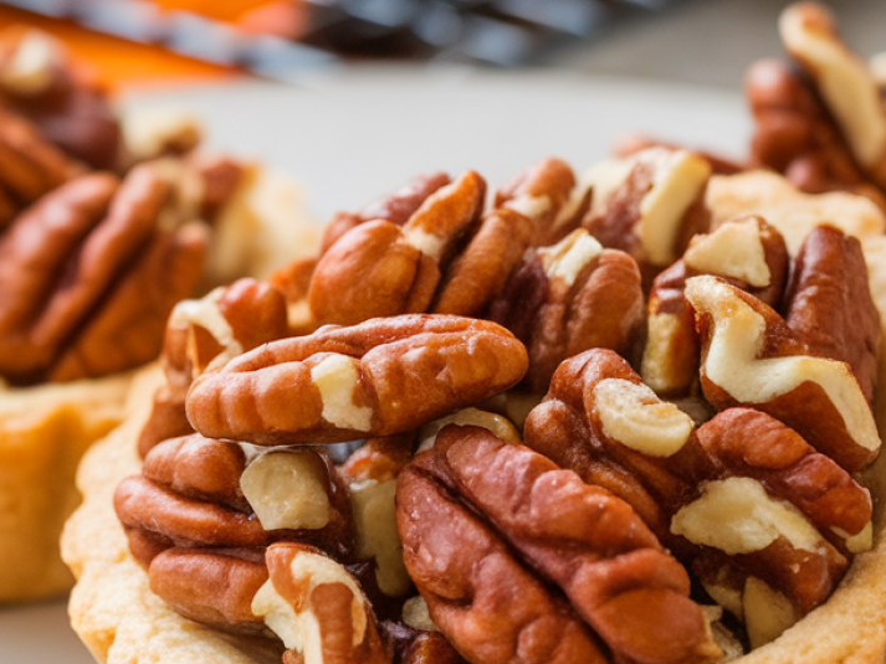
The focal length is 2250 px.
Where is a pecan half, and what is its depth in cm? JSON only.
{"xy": [357, 380], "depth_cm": 20.4}
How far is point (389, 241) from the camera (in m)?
0.219
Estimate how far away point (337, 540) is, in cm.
20.8
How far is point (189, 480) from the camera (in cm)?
21.2
